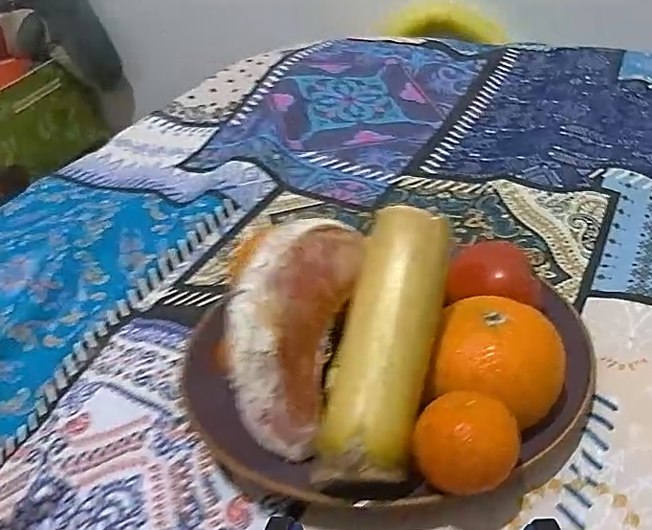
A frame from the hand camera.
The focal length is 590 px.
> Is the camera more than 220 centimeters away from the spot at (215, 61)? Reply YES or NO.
NO
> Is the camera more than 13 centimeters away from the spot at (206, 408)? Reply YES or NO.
YES
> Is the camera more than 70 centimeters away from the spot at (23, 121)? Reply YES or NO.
YES
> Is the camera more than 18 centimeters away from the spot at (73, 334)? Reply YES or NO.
YES
